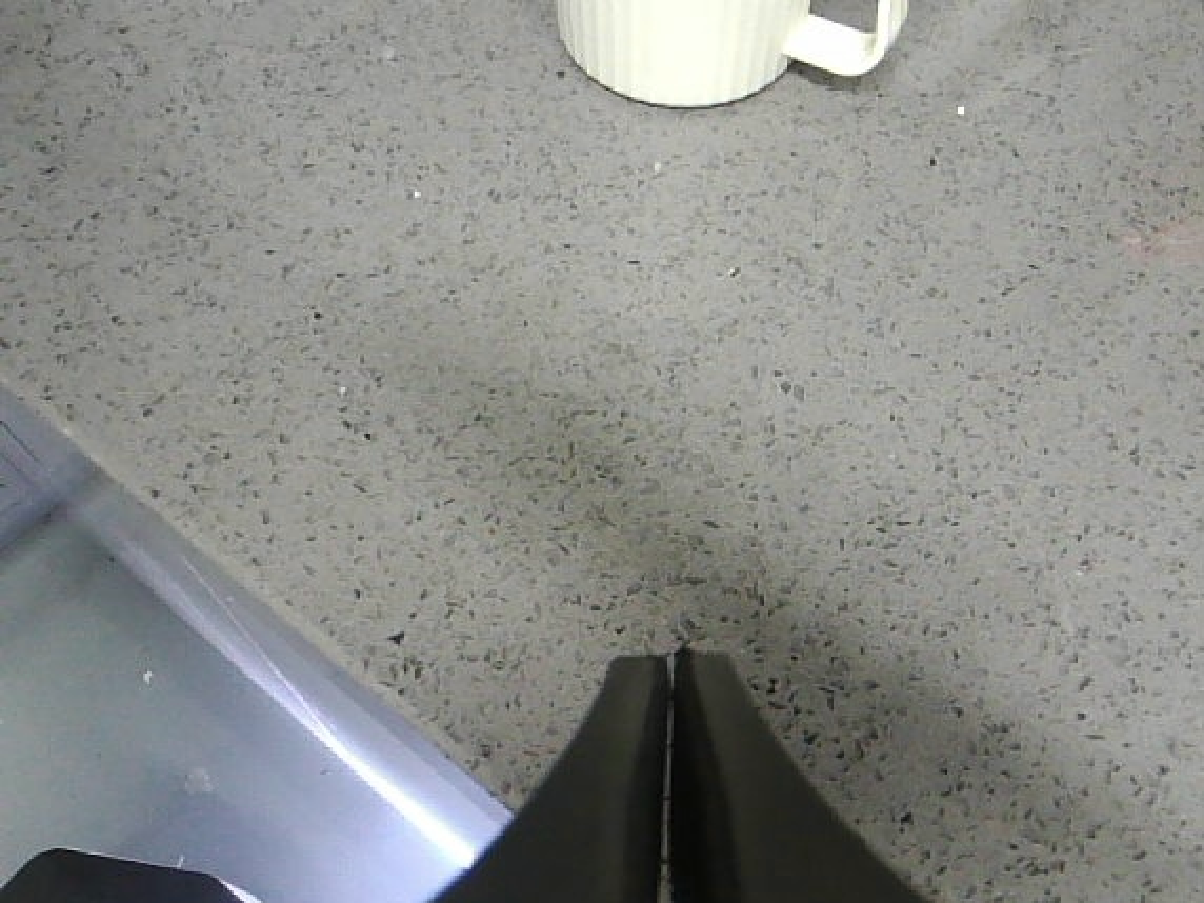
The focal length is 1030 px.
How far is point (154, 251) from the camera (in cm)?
27.4
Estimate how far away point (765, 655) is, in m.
0.23
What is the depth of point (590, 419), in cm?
25.5
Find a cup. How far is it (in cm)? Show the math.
Pixel: (685, 53)
Opposite edges: (571, 53), (885, 53)
Size in the image = 885 − 571 = 314 px
Real size ≈ 9.2 cm
Depth = focal length × real size / size in the image = 1030 × 9.2 / 314 = 30.2 cm
